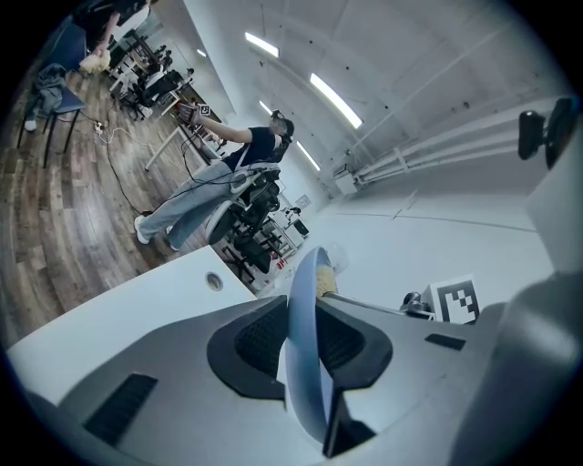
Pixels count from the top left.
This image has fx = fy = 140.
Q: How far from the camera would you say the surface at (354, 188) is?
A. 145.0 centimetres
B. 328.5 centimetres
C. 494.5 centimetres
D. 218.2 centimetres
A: B. 328.5 centimetres
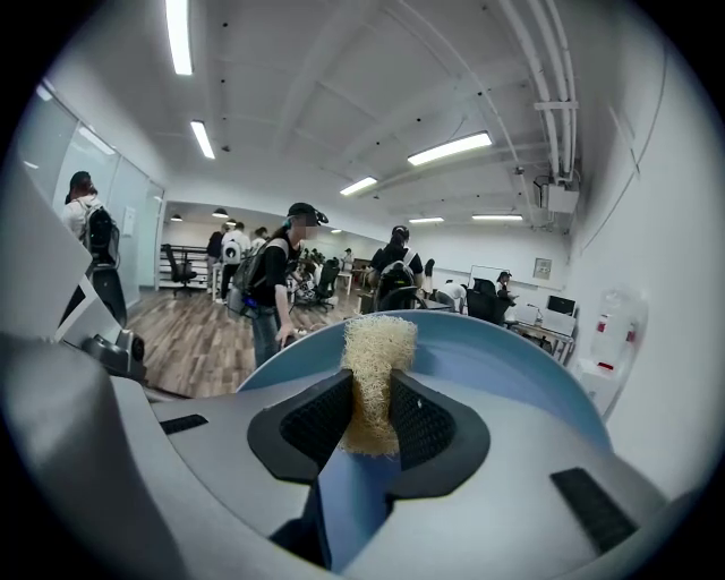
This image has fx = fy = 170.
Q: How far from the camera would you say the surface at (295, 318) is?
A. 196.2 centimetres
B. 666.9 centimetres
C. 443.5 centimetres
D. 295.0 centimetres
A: D. 295.0 centimetres
